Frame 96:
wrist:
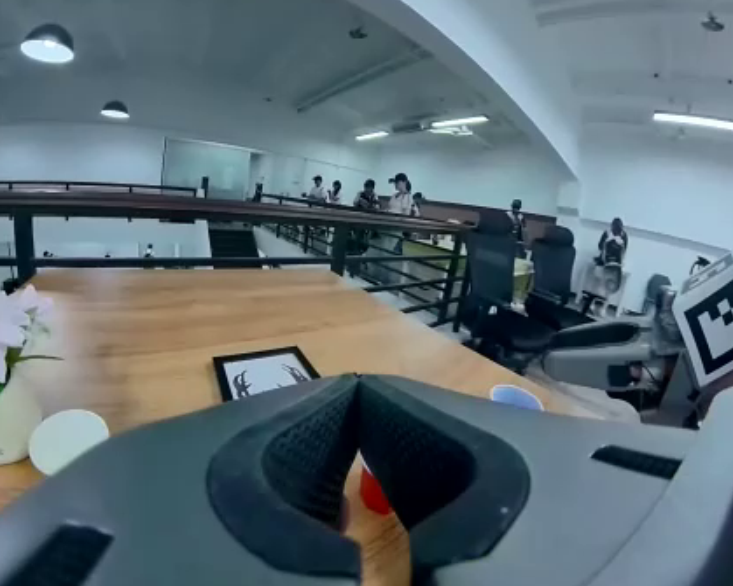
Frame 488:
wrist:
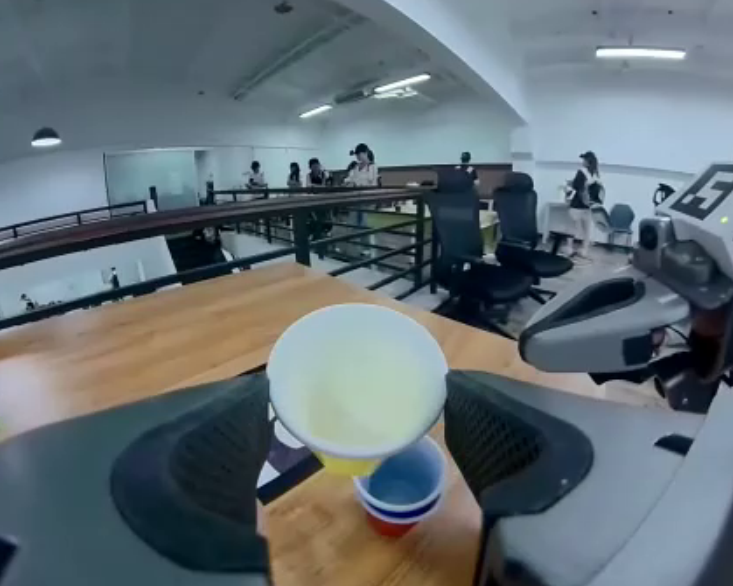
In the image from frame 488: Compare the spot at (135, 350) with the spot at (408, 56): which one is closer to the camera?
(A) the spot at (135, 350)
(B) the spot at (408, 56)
(A)
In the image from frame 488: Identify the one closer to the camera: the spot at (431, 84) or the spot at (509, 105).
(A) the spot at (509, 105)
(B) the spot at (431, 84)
(A)
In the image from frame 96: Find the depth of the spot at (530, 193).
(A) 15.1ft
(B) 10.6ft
(A)
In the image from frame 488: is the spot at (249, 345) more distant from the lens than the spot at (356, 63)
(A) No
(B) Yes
(A)
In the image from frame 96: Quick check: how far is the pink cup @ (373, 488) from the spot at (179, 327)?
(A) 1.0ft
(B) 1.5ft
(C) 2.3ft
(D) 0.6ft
(B)
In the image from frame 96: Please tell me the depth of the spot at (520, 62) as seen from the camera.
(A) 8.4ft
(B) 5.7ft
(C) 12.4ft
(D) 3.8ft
(B)
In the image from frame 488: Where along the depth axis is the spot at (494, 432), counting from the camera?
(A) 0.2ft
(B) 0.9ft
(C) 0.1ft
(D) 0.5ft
(A)
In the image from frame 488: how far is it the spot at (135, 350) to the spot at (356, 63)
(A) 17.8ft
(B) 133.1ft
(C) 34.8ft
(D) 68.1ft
(A)
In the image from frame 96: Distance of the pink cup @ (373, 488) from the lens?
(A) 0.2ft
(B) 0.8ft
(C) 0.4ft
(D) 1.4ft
(B)
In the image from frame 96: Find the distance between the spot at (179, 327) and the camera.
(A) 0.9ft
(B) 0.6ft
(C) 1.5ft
(C)
